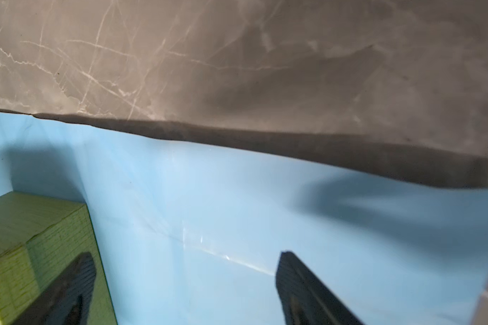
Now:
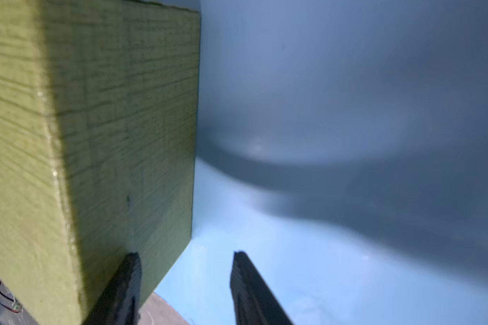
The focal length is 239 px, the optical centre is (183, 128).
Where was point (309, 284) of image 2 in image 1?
[159, 303]
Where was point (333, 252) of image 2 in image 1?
[157, 278]
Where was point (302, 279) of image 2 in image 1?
[156, 301]
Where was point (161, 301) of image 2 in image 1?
out of view
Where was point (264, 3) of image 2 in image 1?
[83, 160]
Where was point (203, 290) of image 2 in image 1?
out of view
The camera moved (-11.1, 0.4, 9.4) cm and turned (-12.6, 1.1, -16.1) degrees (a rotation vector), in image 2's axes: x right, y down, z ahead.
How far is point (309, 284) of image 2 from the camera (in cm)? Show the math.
In image 1: (159, 303)
Lens distortion: small, but non-square pixels can throw off triangulation
Estimated depth ≈ 11.3 cm
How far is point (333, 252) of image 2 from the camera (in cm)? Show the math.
In image 1: (157, 278)
Lens distortion: small, but non-square pixels can throw off triangulation
Estimated depth ≈ 10.3 cm
